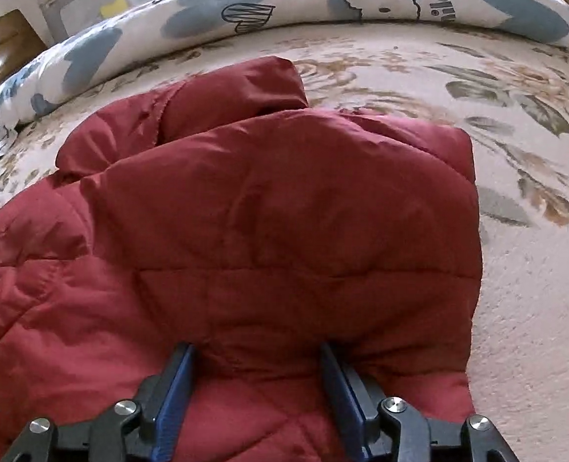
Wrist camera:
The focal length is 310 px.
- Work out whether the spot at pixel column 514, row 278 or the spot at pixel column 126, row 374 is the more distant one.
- The spot at pixel column 514, row 278.
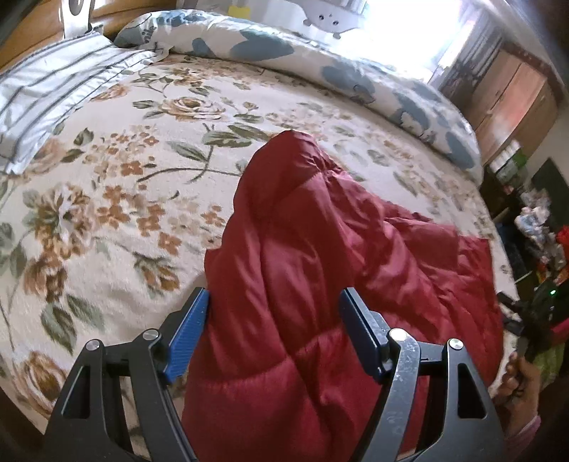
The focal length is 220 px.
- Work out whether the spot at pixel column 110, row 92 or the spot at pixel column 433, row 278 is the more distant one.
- The spot at pixel column 110, row 92.
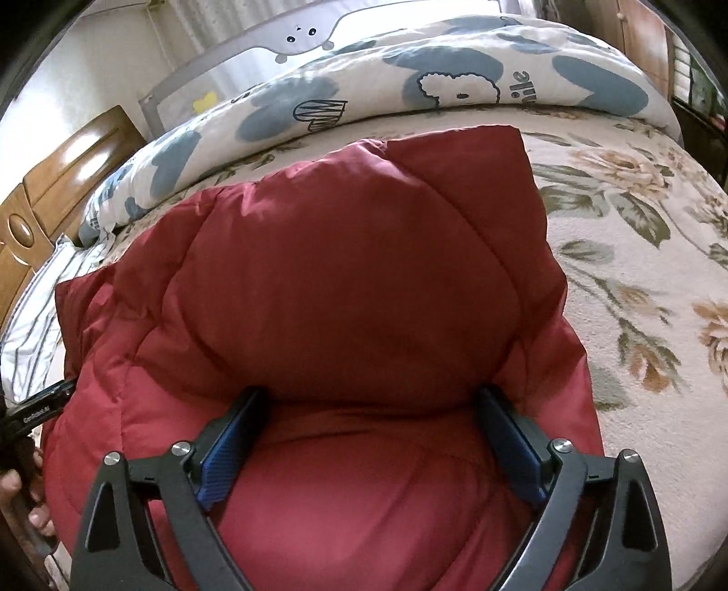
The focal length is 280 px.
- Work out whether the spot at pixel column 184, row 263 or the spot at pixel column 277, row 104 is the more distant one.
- The spot at pixel column 277, row 104.
